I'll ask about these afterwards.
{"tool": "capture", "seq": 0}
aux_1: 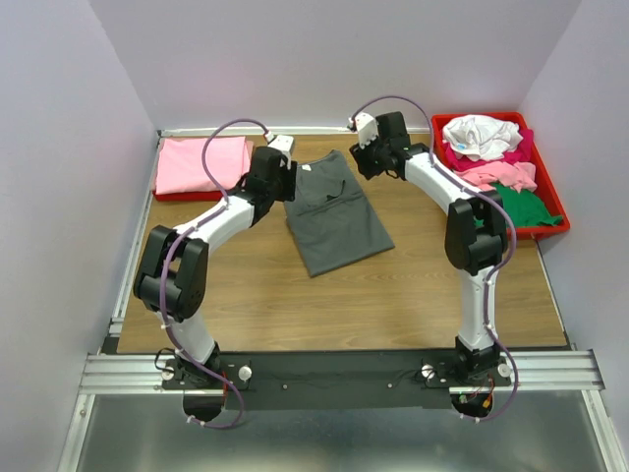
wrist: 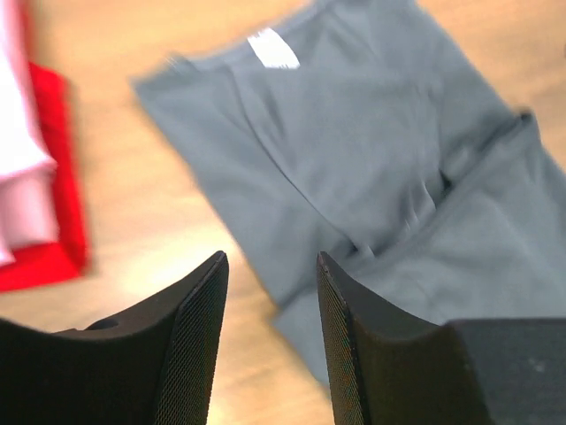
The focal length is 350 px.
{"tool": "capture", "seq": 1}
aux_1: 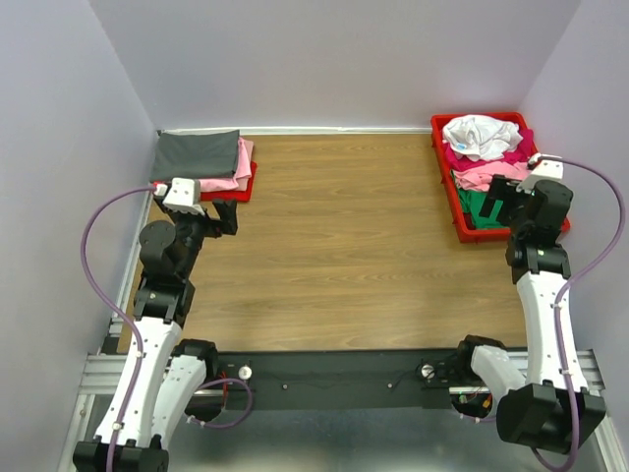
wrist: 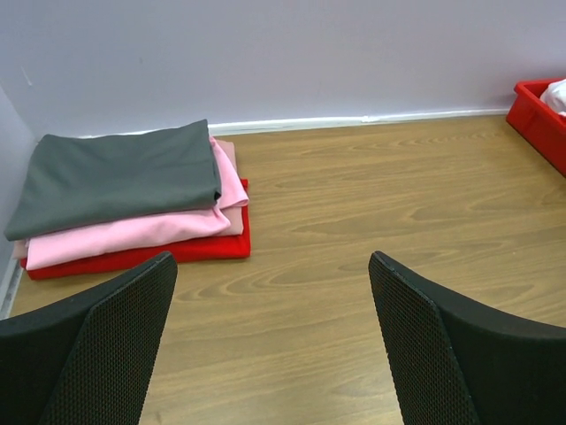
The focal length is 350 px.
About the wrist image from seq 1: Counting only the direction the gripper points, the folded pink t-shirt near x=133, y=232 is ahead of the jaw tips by 16.6 cm.
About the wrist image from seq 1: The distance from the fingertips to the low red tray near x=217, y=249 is 31.6 cm.
